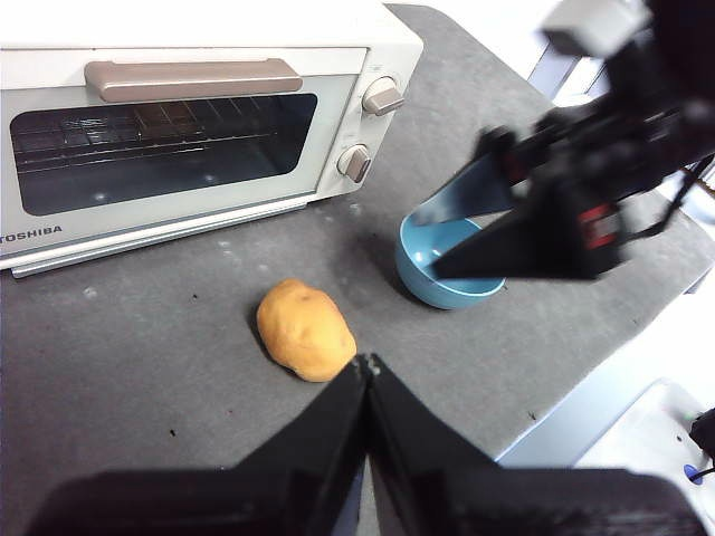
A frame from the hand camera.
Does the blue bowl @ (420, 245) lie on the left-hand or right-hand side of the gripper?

Right.

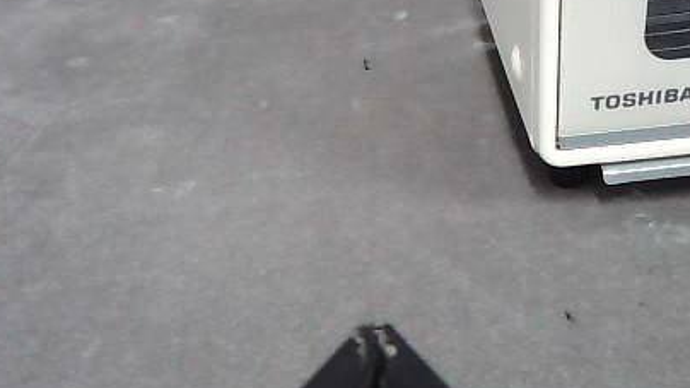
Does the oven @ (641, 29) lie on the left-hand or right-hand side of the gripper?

Right.

